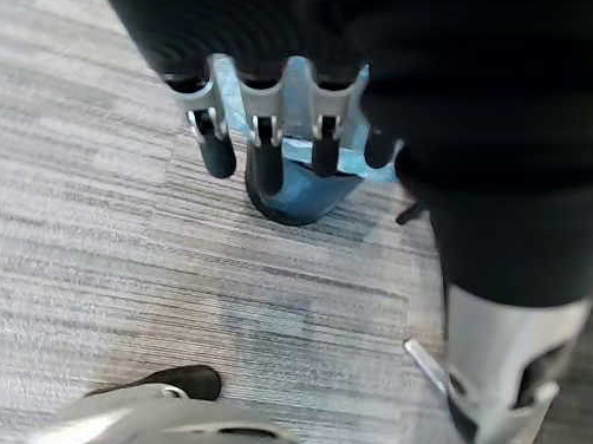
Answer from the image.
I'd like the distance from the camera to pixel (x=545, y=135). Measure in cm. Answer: About 4.6 cm.
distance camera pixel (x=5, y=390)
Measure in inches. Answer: That's 18.2 in.
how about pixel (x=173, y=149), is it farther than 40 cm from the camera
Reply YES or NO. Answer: YES
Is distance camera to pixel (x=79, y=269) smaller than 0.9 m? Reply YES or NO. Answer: YES
